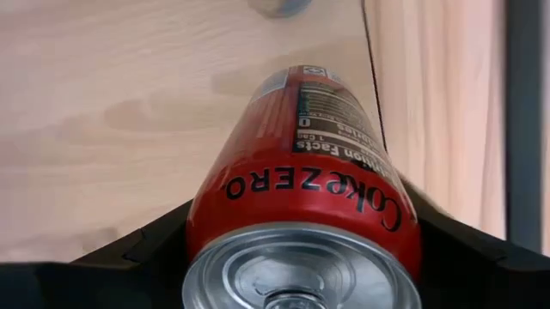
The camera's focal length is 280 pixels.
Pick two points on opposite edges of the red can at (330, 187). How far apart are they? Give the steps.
Actual span: about 5.7 cm
Edges: (201, 186), (402, 188)
Span in pixels = sqrt((402 - 201)^2 + (188 - 186)^2) = 201 px
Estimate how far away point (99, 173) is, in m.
0.24
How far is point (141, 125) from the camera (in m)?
0.23
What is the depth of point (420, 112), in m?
0.26
